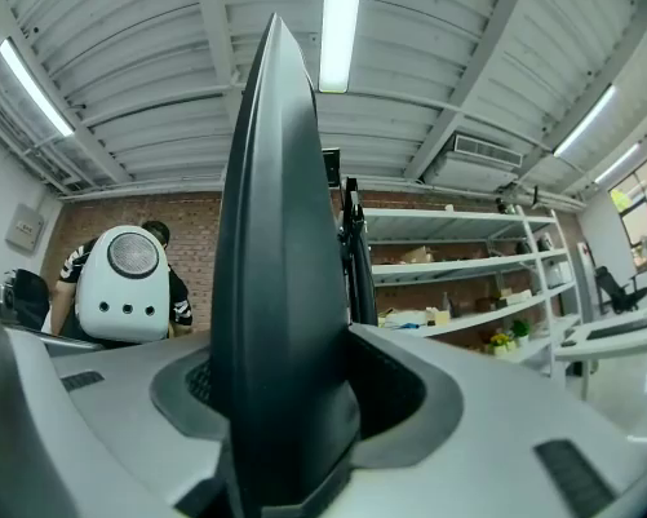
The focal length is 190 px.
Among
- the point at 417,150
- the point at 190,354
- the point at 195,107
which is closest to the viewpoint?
the point at 190,354

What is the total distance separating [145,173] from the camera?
1911 mm

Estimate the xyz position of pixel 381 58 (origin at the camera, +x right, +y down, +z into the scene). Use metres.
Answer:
(0.497, -1.498, 1.022)

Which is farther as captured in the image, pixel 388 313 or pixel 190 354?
pixel 388 313

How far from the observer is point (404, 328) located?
1.25 m

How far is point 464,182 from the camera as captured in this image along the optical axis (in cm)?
210.8

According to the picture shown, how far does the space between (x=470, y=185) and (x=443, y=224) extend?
1.23 meters

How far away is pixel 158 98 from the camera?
88.6 centimetres

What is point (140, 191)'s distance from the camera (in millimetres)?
1752

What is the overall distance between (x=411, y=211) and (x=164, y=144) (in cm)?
263.0

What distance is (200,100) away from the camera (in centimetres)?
119.4

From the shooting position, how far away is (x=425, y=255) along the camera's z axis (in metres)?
1.47

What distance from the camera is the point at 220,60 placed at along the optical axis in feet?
2.62

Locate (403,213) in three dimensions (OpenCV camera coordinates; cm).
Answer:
(60.0, -32.4, 138.8)

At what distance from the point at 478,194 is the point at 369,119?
1884 mm

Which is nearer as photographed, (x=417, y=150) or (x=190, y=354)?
(x=190, y=354)

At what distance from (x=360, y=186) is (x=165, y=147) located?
2358mm

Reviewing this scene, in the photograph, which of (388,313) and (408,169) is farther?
(408,169)

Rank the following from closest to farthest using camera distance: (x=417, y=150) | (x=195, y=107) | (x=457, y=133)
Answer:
(x=195, y=107)
(x=457, y=133)
(x=417, y=150)

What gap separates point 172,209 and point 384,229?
2.30 m

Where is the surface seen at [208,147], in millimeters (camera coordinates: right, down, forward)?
(-1280, -1226, 1740)

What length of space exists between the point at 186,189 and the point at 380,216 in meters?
2.12

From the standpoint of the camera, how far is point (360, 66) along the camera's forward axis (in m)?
1.09
